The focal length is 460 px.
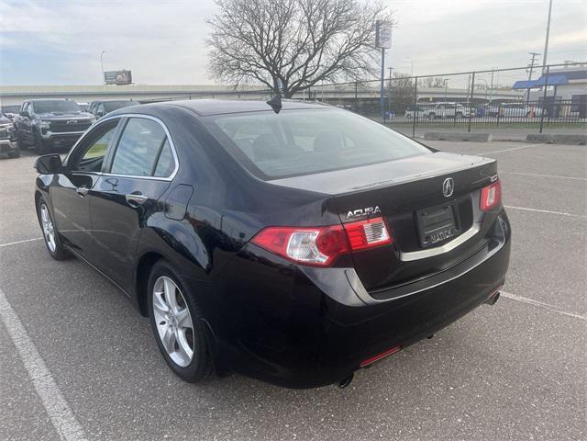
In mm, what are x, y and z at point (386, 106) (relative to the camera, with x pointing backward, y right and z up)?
(-22656, 4593, 5633)

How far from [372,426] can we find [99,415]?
147cm

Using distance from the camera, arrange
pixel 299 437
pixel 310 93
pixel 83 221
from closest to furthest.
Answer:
pixel 299 437
pixel 83 221
pixel 310 93

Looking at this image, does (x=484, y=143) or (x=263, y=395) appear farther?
(x=484, y=143)

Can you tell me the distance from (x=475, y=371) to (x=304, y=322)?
1353mm

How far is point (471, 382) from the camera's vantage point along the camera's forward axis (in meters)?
2.67

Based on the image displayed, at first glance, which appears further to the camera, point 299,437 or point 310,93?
point 310,93

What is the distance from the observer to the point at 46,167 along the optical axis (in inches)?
165

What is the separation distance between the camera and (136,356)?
3.07 meters

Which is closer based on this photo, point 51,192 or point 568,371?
point 568,371

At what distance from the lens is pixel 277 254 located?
6.77 feet

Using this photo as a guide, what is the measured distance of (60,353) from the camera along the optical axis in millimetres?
3148

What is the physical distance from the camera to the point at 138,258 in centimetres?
295

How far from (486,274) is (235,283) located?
1460mm

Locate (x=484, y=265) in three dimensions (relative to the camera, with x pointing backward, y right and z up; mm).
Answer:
(-2625, 1093, -260)

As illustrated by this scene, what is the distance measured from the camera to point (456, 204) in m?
2.50

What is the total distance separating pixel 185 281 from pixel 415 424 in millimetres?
1412

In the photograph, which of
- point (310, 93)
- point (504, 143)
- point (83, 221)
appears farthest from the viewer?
point (310, 93)

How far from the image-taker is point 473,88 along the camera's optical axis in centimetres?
1881

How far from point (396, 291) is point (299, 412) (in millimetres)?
876

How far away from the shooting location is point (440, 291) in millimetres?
2348

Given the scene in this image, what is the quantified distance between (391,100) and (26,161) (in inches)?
644

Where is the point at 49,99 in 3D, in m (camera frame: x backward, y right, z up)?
(-16.89, -8.96, 4.44)
